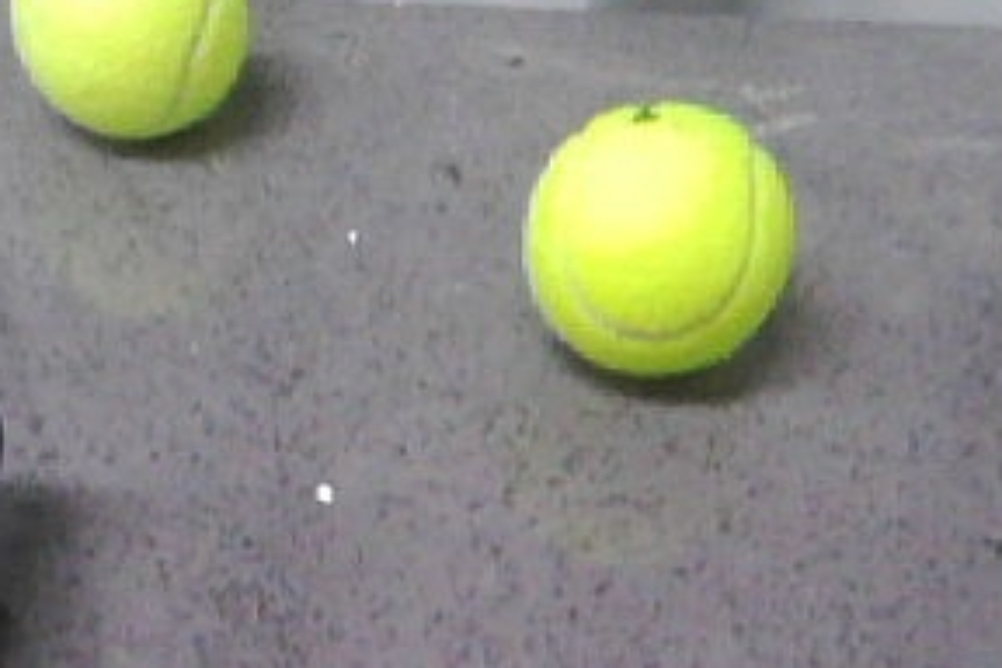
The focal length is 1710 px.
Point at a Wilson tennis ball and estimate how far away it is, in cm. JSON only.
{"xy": [662, 217], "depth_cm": 40.4}
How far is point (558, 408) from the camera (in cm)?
43.5
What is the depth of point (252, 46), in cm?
57.0
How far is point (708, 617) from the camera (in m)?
0.382
